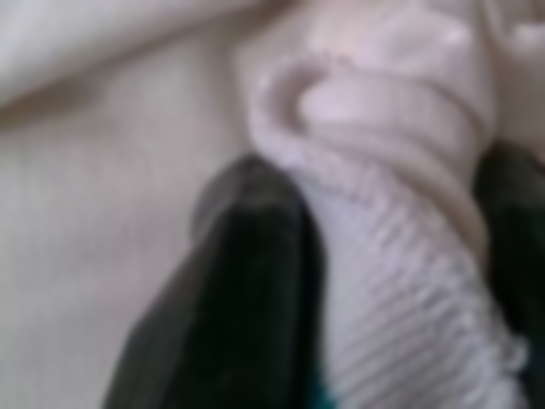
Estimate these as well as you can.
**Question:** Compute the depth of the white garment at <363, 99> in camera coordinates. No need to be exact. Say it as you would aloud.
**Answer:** Eight centimetres.

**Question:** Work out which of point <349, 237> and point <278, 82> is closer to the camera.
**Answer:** Point <349, 237>.

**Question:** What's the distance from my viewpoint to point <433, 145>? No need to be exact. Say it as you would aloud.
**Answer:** Seven centimetres.

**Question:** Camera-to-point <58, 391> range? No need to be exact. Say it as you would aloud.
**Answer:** Nine centimetres.

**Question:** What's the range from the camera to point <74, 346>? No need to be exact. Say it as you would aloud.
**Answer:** Nine centimetres.

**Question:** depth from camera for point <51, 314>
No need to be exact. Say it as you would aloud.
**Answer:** Nine centimetres.

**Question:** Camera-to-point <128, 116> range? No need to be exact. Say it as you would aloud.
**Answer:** Eleven centimetres.

